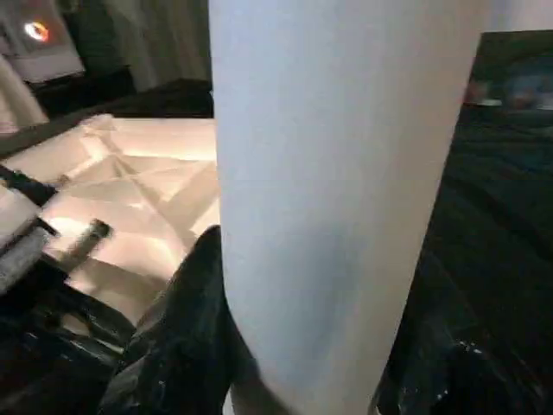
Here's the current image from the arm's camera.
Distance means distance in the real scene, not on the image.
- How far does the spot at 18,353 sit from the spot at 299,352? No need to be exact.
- 23 cm or so.
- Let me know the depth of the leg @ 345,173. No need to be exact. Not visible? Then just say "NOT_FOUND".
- It's roughly 5 cm from the lens.
